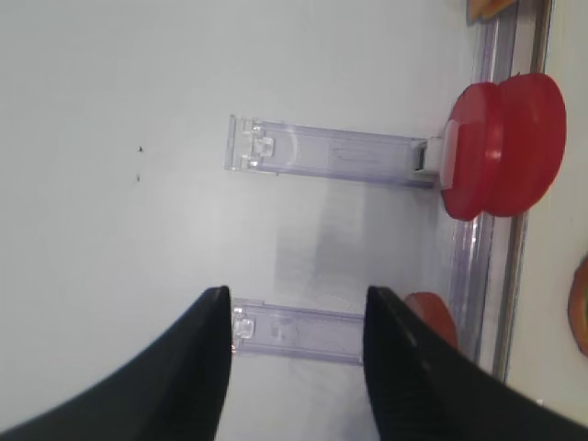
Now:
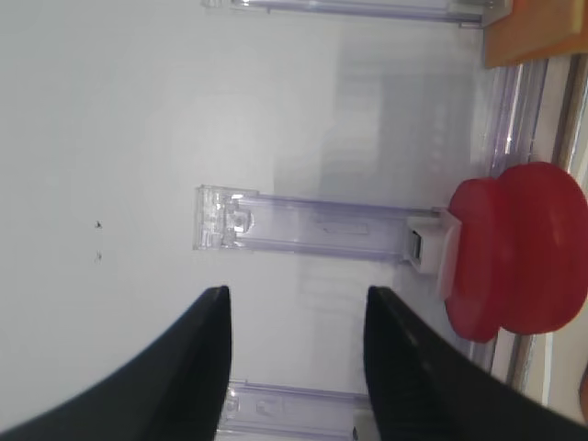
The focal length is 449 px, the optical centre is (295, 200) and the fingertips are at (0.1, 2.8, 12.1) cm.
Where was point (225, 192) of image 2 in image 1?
[255, 120]
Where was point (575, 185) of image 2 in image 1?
[552, 80]
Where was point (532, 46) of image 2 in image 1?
out of view
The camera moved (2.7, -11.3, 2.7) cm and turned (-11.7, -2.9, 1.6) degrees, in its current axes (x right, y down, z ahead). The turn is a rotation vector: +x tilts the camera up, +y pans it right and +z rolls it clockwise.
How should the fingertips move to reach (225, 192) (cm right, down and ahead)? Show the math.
Match in image 1: (255, 120)
Lens distortion: small
Without the rotation = (255, 120) rotated by (11.7, 2.9, -1.6) degrees = (273, 22)
Disparity in y = 22 - 192 = -170 px
Pixels from centre = 22 - 200 = -178 px
Depth = (focal length · move down - pixels from centre · move ahead) / disparity = (449 · (-11.3) - (-178) · 2.7) / (-170) = (-5073.7 - (-480.6)) / (-170) = -4593.1 / (-170) = 27.0 cm
Right of the camera = (x - centre x) · depth / focal length = (225 - 295) · 27.0 / 449 = -4.2 cm
Down from the camera = (y - centre y) · depth / focal length = (192 - 200) · 27.0 / 449 = -0.5 cm
Offset = (right, down, depth) - fingertips = (-4.2, -0.5, 27.0) - (0.1, 2.8, 12.1) = (-4.3, -3.3, 14.9) cm
Would closing now pinch that exact spot? no
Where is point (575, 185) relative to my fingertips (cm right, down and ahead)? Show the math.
Match in image 1: (552, 80)
Lens distortion: small
Without the rotation = (552, 80) rotated by (11.7, 2.9, -1.6) degrees = (602, -40)
Disparity in y = -40 - 185 = -225 px
Pixels from centre = -40 - 200 = -240 px
Depth = (focal length · move down - pixels from centre · move ahead) / disparity = (449 · (-11.3) - (-240) · 2.7) / (-225) = (-5073.7 - (-648)) / (-225) = -4425.7 / (-225) = 19.7 cm
Right of the camera = (x - centre x) · depth / focal length = (575 - 295) · 19.7 / 449 = 12.3 cm
Down from the camera = (y - centre y) · depth / focal length = (185 - 200) · 19.7 / 449 = -0.7 cm
Offset = (right, down, depth) - fingertips = (12.3, -0.7, 19.7) - (0.1, 2.8, 12.1) = (12.2, -3.5, 7.6) cm
Would closing now pinch that exact spot? no
